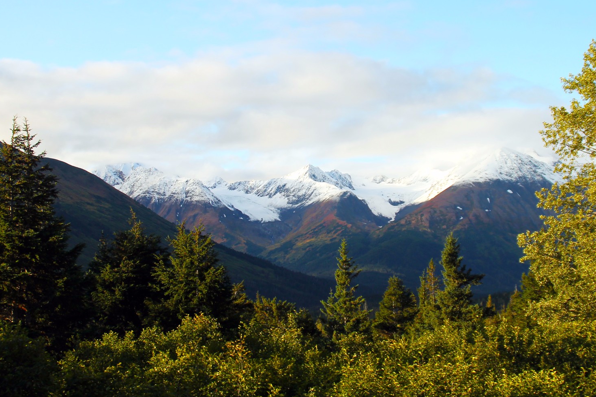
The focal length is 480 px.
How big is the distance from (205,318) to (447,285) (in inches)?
2012

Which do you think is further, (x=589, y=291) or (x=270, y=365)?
(x=589, y=291)

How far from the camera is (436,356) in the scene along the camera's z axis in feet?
70.2

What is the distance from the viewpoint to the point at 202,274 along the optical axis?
5136 cm

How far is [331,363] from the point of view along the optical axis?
24.3 metres

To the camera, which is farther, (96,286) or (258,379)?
(96,286)

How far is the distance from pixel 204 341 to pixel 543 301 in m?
22.0

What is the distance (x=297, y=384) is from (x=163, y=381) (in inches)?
272

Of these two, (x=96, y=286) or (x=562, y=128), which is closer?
(x=562, y=128)

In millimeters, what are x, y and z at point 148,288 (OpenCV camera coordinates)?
(-16855, 10133, 55458)

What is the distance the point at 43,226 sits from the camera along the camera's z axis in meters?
41.6

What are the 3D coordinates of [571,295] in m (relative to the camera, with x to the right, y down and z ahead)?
(17.05, 6.02, 28.95)

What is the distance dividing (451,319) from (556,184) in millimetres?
46930

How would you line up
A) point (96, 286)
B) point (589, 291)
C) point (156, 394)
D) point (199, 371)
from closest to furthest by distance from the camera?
1. point (156, 394)
2. point (199, 371)
3. point (589, 291)
4. point (96, 286)

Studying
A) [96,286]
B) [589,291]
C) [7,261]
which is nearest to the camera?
[589,291]

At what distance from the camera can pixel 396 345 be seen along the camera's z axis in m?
26.7

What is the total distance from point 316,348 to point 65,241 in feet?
85.0

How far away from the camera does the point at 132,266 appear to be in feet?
179

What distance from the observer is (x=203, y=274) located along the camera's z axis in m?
51.3

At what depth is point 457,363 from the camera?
59.0 feet

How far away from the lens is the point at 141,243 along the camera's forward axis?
57.1 metres

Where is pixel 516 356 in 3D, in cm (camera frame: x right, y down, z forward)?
(1009, 729, 2168)

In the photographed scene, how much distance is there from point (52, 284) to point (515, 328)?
118ft
